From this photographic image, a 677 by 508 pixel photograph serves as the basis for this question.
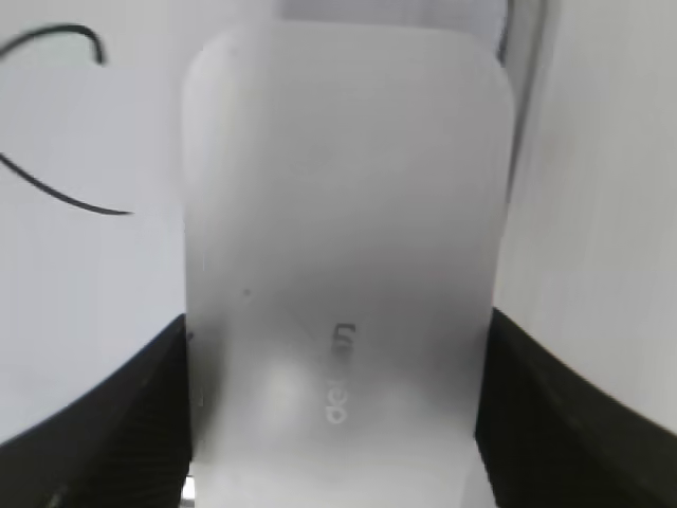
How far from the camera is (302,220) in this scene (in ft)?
0.329

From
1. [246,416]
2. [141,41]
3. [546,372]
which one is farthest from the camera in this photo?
[141,41]

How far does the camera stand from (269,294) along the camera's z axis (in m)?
0.103

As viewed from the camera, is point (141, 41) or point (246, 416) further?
point (141, 41)

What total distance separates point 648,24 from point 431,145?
167mm

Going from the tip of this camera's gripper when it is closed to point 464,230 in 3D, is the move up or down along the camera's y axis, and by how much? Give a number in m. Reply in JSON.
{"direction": "up", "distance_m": 0.026}

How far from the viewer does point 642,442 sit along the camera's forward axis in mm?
70

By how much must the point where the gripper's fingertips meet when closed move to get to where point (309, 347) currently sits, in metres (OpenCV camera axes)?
(-0.005, -0.002, -0.014)

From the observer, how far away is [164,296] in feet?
0.750

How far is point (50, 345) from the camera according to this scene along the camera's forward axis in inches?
9.15

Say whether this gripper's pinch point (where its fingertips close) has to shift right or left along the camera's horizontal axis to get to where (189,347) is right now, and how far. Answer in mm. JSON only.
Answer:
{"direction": "left", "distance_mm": 28}

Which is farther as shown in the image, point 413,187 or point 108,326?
point 108,326

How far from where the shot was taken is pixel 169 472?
0.092 metres

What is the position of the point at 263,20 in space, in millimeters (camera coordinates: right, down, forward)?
(-30, -83, 202)

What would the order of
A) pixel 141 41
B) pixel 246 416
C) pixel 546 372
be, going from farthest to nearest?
1. pixel 141 41
2. pixel 246 416
3. pixel 546 372

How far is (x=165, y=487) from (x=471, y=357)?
0.063 m

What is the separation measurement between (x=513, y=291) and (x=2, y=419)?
24.1cm

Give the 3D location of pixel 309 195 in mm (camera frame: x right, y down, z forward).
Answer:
(-6, -8, 99)

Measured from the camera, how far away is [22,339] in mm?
231

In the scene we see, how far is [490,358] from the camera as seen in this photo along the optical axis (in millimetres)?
103

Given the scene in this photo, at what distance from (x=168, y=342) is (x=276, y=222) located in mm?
30

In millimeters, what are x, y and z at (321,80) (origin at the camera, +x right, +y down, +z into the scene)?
(-4, -28, 94)

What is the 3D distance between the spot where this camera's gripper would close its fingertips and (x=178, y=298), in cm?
12.9

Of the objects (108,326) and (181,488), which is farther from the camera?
(108,326)

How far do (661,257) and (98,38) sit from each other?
25.4 cm

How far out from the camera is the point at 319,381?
109mm

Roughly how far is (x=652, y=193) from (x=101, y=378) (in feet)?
0.844
